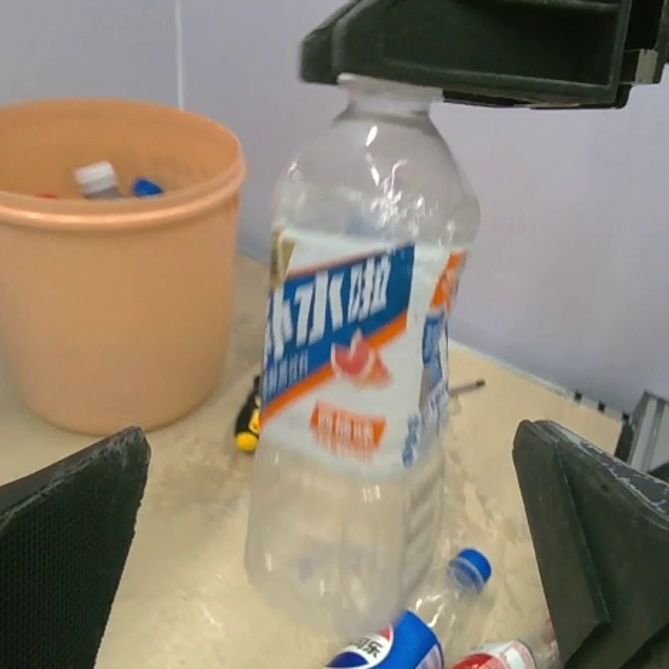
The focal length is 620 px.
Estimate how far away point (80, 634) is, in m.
0.109
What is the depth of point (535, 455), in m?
0.135
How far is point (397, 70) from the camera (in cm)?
16.8
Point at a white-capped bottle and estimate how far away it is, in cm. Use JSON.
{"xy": [375, 206], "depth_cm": 16.7}
